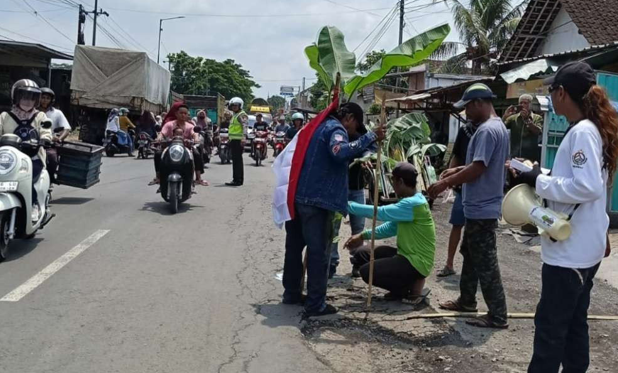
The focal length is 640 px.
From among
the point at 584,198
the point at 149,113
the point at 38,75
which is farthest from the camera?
the point at 38,75

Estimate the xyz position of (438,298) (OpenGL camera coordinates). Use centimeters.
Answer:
(121, -105, -598)

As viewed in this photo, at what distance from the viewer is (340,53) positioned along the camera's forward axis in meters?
5.82

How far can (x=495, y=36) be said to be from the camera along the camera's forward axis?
96.3 ft

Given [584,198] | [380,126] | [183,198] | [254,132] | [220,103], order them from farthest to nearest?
1. [220,103]
2. [254,132]
3. [183,198]
4. [380,126]
5. [584,198]

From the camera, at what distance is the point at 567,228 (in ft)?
10.4

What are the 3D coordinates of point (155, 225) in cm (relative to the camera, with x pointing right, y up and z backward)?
(-213, -55, -889)

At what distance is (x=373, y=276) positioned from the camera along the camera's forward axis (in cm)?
557

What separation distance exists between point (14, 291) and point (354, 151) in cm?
319

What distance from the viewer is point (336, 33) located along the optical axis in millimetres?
5861

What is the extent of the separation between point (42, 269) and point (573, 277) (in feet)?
16.5

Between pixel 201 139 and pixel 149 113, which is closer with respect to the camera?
pixel 201 139

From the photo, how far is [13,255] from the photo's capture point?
22.3 feet

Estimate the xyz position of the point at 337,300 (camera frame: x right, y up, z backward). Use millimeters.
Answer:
(256, -1033, -5788)

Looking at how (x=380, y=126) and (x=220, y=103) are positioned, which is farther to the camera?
(x=220, y=103)

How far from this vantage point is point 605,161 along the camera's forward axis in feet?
10.8

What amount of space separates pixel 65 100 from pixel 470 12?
1940 cm

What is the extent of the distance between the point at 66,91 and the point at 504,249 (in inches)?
1039

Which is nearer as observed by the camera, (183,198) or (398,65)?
(398,65)

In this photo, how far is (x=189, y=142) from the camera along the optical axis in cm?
1091

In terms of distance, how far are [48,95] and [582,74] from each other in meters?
8.02

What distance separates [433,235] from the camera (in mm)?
5543

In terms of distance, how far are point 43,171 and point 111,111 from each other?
15.4 meters
